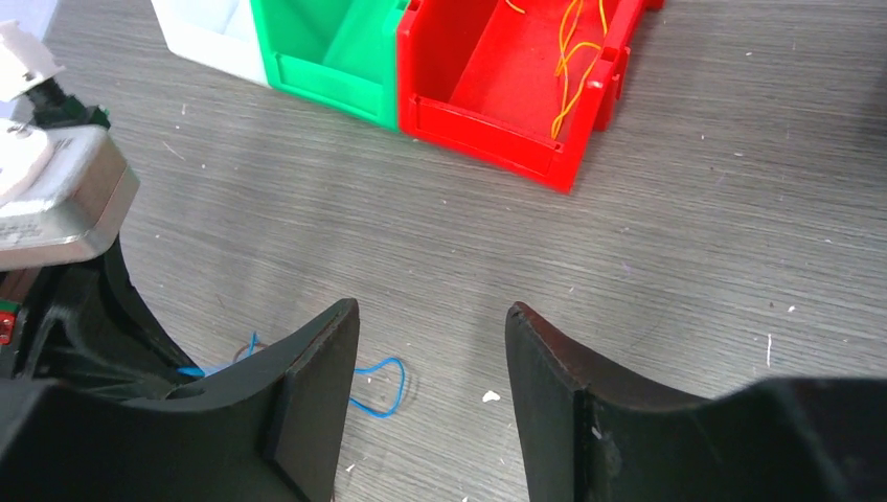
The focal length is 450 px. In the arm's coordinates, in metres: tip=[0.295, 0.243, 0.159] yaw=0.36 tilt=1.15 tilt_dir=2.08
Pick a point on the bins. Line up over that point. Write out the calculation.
Bins: at (335, 78)
Spot straight below the gripper: (506, 341)
Gap right in the picture ~ -0.100 m
Gap up in the picture ~ 0.173 m
Picture right, in the arm's axes = (cos(yaw), sin(yaw)) = (cos(0.36), sin(0.36)) = (0.936, 0.352)
Picture up, in the arm's axes = (-sin(yaw), cos(yaw)) = (-0.352, 0.936)
Move = gap right * picture right + gap up * picture up = -0.100 * (0.936, 0.352) + 0.173 * (-0.352, 0.936) = (-0.154, 0.127) m
Goal = tip + move = (0.295, 0.243) + (-0.154, 0.127) = (0.141, 0.370) m
Distance to move = sqrt((-0.154)**2 + 0.127**2) = 0.200 m
Already lined up (within 0.02 m)? 0.200 >= 0.02, so no
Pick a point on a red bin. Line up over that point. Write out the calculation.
Red bin: at (476, 123)
Spot straight below the gripper: (506, 341)
Gap right in the picture ~ -0.004 m
Gap up in the picture ~ 0.123 m
Picture right, in the arm's axes = (cos(yaw), sin(yaw)) = (cos(0.36), sin(0.36)) = (0.936, 0.352)
Picture up, in the arm's axes = (-sin(yaw), cos(yaw)) = (-0.352, 0.936)
Move = gap right * picture right + gap up * picture up = -0.004 * (0.936, 0.352) + 0.123 * (-0.352, 0.936) = (-0.047, 0.114) m
Goal = tip + move = (0.295, 0.243) + (-0.047, 0.114) = (0.248, 0.357) m
Distance to move = sqrt((-0.047)**2 + 0.114**2) = 0.123 m
Already lined up (within 0.02 m)? 0.123 >= 0.02, so no
